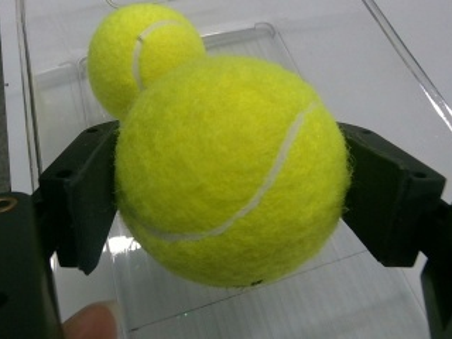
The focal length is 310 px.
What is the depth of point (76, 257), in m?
0.080
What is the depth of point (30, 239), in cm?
6.3
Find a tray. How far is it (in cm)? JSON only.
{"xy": [300, 311], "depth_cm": 15.7}
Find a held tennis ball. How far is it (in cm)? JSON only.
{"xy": [233, 170], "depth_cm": 7.5}
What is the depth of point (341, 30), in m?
0.238
